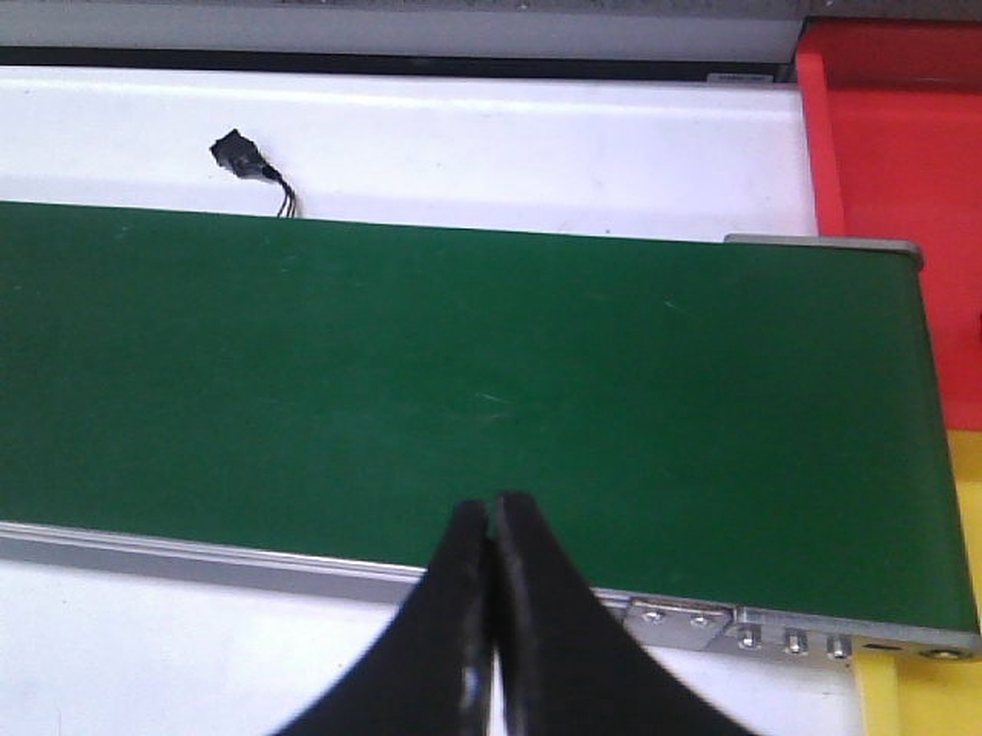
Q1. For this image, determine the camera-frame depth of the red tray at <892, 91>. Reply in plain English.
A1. It's 44cm away.

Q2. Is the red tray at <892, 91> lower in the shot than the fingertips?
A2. No.

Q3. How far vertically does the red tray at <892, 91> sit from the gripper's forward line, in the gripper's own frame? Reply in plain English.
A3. Approximately 6cm up.

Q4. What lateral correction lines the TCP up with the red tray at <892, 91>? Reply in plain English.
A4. I'd say 23cm to the right.

